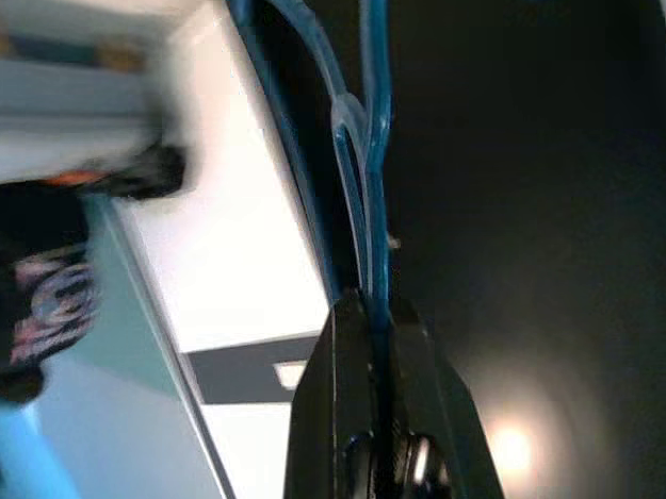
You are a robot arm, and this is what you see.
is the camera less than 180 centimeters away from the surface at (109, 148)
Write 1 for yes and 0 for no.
1

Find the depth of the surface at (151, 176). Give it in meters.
Somewhere near 0.929 meters.

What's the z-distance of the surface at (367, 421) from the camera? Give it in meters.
Estimated at 0.068 meters.

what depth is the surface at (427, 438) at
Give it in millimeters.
Roughly 66 millimeters from the viewpoint.

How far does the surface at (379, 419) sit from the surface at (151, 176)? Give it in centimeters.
I get 96.4 centimeters.

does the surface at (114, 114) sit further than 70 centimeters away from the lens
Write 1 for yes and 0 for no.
1

